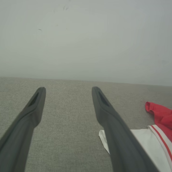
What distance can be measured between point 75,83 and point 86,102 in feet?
0.394

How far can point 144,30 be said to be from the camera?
56.3cm

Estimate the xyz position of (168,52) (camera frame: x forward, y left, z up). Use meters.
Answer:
(0.641, -0.431, 0.175)

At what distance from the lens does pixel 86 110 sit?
0.301 meters

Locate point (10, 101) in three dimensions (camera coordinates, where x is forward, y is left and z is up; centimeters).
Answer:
(28.7, 19.9, -4.1)

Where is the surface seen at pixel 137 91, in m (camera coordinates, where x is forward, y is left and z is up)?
(0.437, -0.181, -0.019)

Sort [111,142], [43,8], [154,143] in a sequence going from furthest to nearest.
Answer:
[43,8] > [154,143] > [111,142]

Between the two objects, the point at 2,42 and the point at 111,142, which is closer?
the point at 111,142

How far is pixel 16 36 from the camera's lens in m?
0.479

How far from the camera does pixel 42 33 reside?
49.1cm

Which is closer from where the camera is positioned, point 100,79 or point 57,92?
point 57,92

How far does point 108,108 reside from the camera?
80 millimetres

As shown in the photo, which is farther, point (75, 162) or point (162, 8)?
point (162, 8)

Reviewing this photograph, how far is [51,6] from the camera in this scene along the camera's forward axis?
0.447m

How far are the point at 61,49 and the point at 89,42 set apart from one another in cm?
13.6

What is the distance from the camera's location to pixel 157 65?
2.202 ft

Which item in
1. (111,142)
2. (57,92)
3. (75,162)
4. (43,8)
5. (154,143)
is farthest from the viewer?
(43,8)

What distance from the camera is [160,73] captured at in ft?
2.291

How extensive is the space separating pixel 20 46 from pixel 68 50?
22.1 cm

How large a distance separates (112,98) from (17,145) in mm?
334

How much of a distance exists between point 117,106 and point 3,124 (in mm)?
279

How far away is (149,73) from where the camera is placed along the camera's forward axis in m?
0.687
